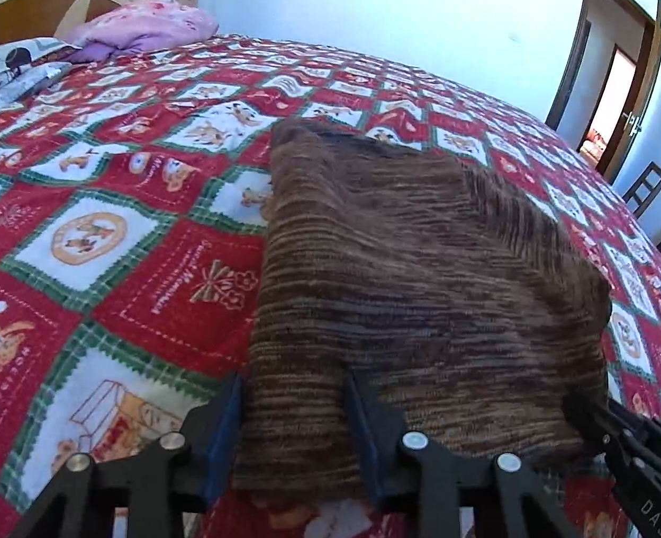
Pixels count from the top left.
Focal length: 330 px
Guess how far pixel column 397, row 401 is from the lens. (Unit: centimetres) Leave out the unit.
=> 11.4
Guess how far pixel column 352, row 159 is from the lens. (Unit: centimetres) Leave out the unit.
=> 20.5
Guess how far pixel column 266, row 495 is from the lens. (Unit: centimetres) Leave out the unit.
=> 9.2
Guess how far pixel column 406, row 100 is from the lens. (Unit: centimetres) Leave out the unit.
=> 48.8
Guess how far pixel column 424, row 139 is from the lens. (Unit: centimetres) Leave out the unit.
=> 36.2
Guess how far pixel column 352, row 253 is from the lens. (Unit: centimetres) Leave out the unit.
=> 14.0
